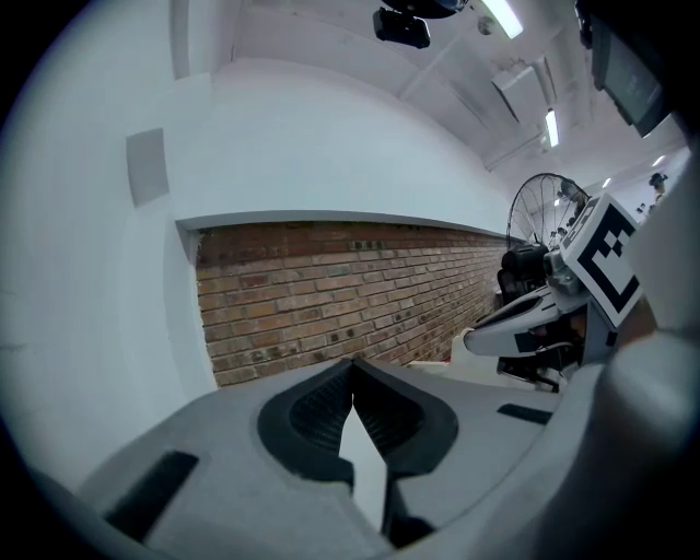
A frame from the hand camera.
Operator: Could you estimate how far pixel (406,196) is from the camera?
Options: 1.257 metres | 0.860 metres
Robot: 0.860 metres
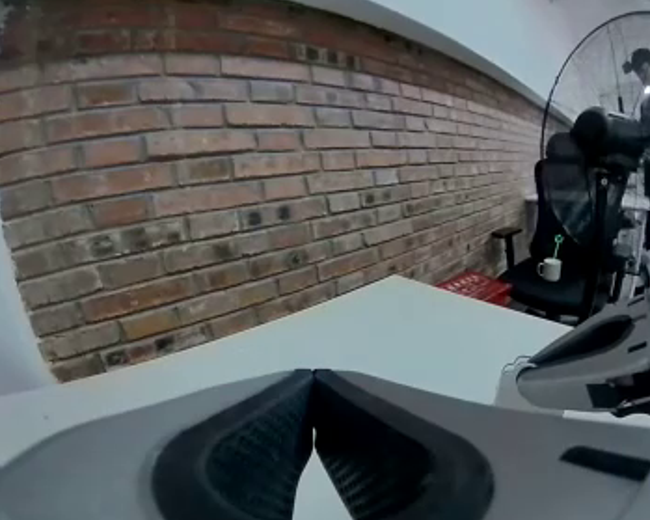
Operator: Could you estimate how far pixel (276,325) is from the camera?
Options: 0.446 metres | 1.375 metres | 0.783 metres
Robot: 0.446 metres
